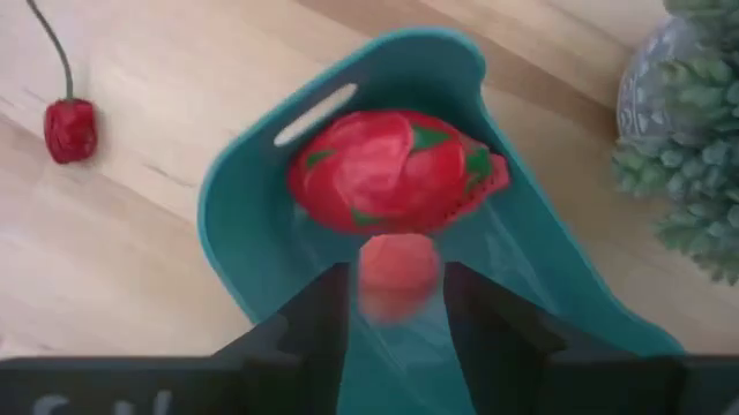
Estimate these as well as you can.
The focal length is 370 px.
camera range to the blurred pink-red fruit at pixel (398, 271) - 10 cm
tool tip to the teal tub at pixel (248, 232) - 6 cm
